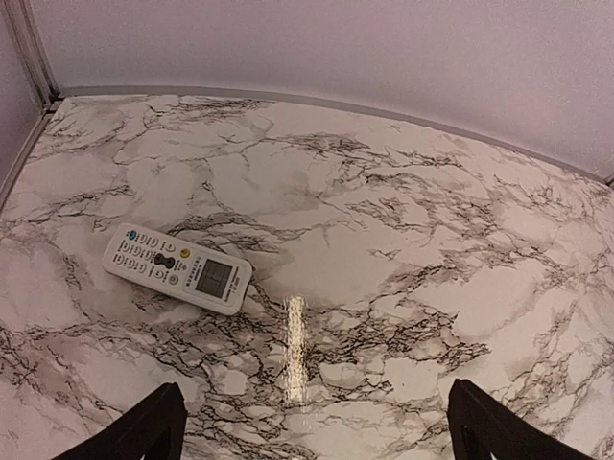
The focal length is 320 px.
depth of the point at (198, 310)
In centimetres, please. Leave out the unit. 26
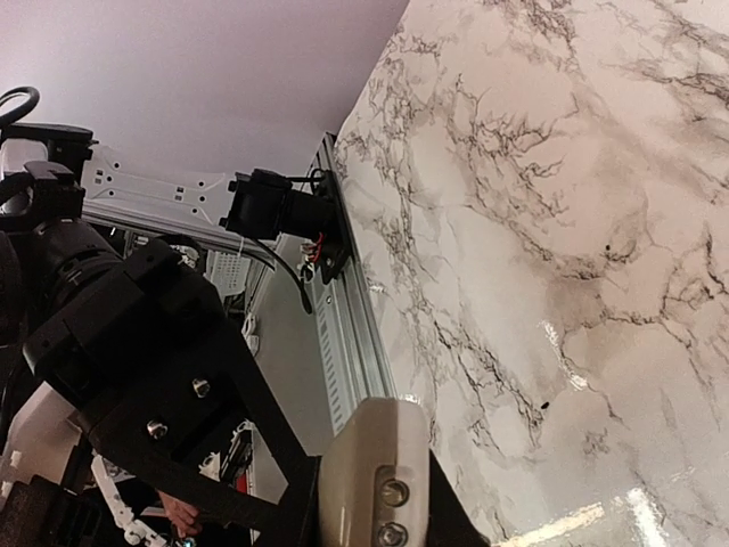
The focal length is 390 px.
depth of the point at (684, 156)
In centimetres, please. Leave out the unit. 14
